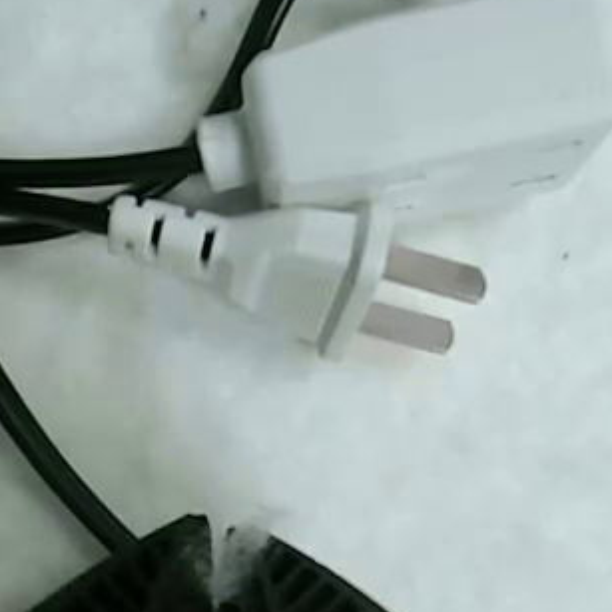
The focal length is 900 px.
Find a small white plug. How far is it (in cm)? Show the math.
Position in the image: (302, 268)
Endpoints: (293, 334), (299, 209)
Apparent size = √((299 - 293)² + (334 - 209)²) = 125 px
Actual size ≈ 1.9 cm
Depth = focal length × actual size / apparent size = 900 × 1.9 / 125 = 13.7 cm
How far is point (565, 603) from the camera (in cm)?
14.1
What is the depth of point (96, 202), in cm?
14.1
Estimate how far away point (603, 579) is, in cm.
14.2
